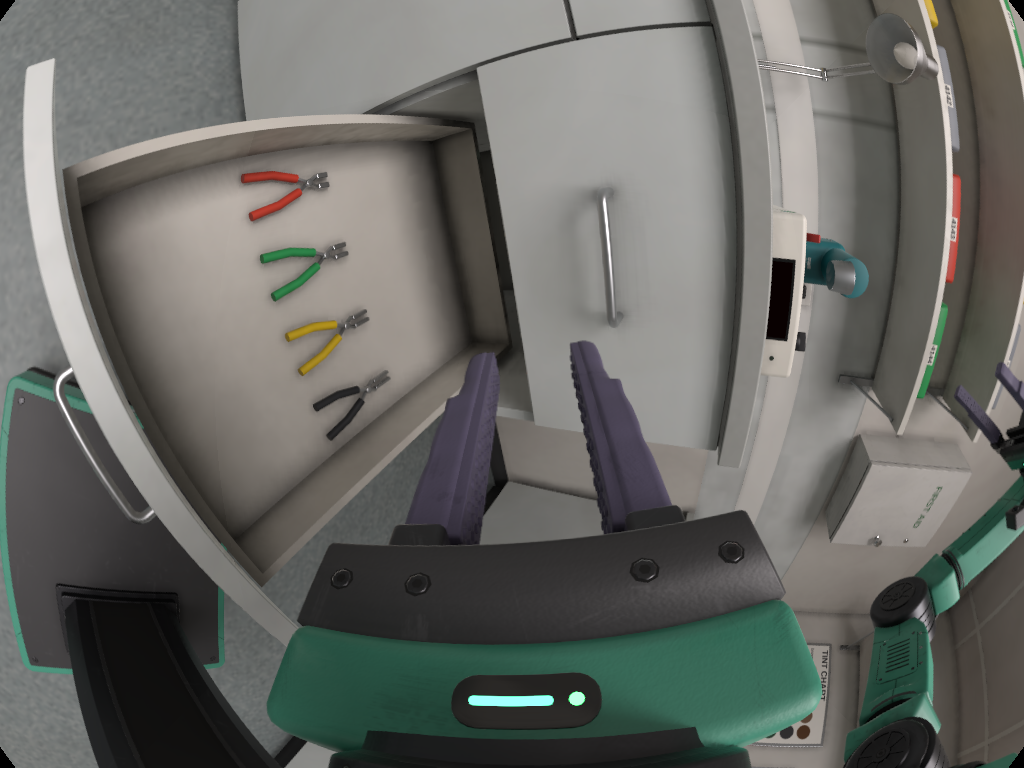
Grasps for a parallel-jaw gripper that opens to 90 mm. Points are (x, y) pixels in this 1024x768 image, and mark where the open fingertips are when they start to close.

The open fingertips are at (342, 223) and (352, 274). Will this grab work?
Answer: No

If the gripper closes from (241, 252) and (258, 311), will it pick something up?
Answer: No

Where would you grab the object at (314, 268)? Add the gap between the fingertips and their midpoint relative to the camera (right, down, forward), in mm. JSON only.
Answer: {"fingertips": [[302, 239], [315, 286]], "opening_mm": 64, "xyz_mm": [-256, -152, 413]}

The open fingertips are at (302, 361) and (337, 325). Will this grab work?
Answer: No

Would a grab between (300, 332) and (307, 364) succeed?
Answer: No

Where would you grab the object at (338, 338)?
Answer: [[316, 307], [336, 357]]

